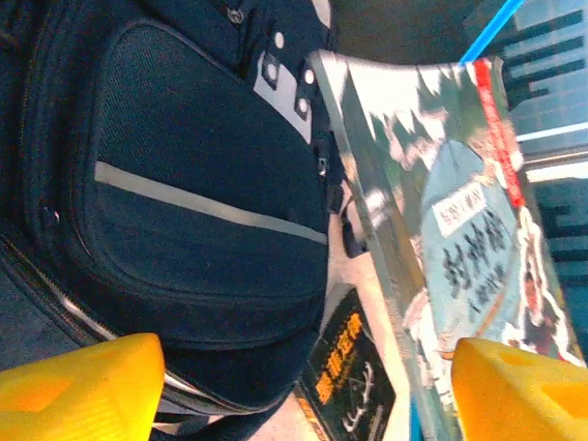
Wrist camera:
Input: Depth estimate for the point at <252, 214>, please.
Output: 28.2 cm
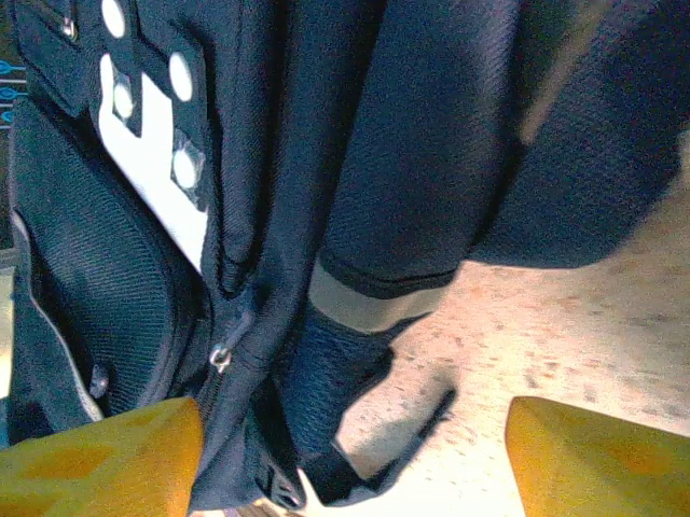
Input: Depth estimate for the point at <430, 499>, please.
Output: 17.3 cm
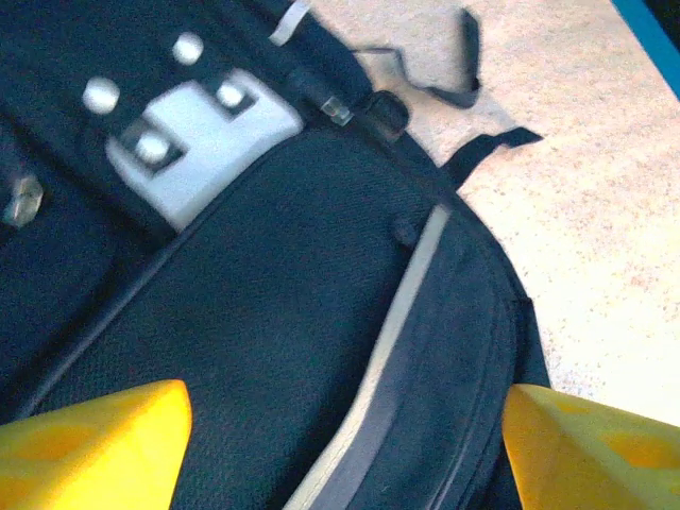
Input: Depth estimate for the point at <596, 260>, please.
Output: 35.3 cm
